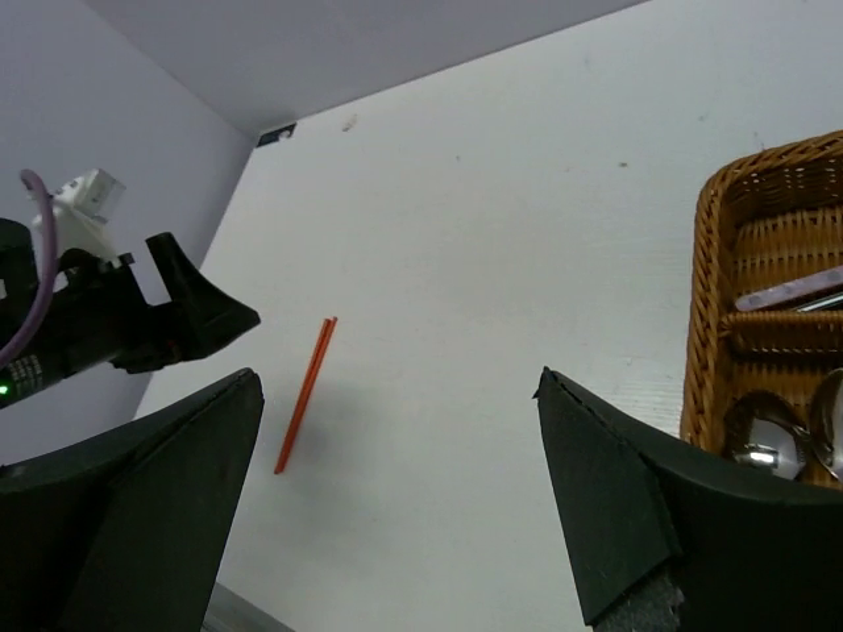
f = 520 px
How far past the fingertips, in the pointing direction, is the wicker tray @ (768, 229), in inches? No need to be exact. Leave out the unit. 8
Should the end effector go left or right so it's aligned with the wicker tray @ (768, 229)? right
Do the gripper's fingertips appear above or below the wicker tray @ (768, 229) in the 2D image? below
